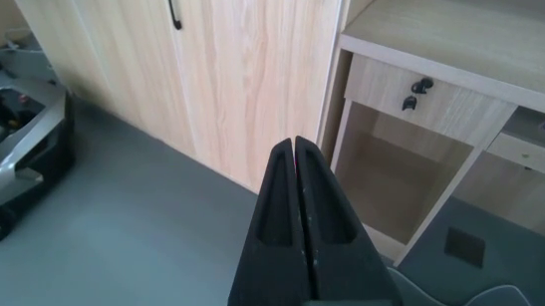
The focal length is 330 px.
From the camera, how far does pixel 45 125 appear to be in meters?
1.091

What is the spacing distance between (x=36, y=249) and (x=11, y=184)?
0.224 metres

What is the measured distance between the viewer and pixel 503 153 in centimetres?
64.2

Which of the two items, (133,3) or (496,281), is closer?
(133,3)

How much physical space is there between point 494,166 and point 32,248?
1553mm

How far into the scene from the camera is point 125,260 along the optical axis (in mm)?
1025

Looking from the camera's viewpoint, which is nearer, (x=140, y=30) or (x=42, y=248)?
(x=140, y=30)

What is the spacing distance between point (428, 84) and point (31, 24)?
4.497 ft

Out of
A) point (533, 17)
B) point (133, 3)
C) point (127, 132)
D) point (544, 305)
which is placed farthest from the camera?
point (127, 132)

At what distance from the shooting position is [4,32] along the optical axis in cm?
159.1

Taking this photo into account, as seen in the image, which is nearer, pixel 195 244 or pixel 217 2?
pixel 217 2

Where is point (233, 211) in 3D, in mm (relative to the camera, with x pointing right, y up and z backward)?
(-138, -214, -1166)

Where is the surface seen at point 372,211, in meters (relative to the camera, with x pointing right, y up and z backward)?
(0.326, -0.194, -1.072)

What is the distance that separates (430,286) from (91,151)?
1340 mm

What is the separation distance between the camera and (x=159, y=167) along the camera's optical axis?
49.94 inches

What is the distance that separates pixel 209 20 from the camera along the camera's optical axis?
0.778m

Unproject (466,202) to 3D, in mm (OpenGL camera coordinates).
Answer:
(736, -191, -1255)

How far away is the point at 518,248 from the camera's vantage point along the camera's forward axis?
3.714 feet

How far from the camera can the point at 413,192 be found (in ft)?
3.653

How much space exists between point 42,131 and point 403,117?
1.118 m

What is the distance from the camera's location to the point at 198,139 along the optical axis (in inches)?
44.14

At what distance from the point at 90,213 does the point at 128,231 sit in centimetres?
16.5

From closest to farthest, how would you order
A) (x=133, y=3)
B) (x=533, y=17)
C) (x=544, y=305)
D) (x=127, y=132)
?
(x=533, y=17) → (x=133, y=3) → (x=544, y=305) → (x=127, y=132)
